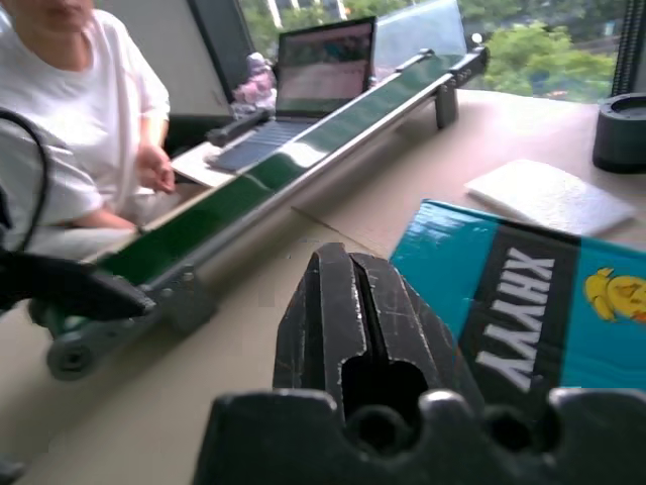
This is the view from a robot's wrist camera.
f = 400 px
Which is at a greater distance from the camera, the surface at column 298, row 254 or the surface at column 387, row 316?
surface at column 298, row 254
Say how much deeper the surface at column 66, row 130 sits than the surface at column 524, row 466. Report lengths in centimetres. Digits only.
78.0
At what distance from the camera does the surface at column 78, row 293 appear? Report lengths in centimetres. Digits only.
21.8
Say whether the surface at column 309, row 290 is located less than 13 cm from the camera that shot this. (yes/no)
yes
